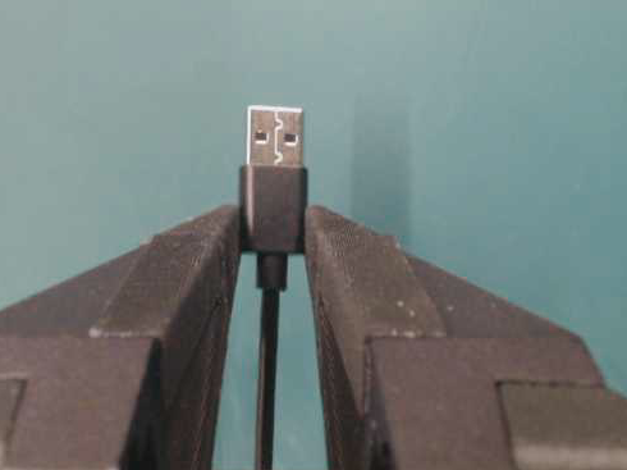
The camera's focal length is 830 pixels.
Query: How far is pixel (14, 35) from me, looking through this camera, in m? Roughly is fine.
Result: The depth is 0.20 meters.
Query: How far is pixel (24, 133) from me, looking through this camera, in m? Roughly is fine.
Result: The depth is 0.20 meters.
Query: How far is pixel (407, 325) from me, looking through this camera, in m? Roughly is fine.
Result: The depth is 0.09 meters.
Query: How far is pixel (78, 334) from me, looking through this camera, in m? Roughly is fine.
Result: The depth is 0.08 meters.
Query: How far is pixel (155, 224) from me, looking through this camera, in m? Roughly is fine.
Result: The depth is 0.20 meters.
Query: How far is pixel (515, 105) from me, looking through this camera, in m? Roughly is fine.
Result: The depth is 0.23 meters.
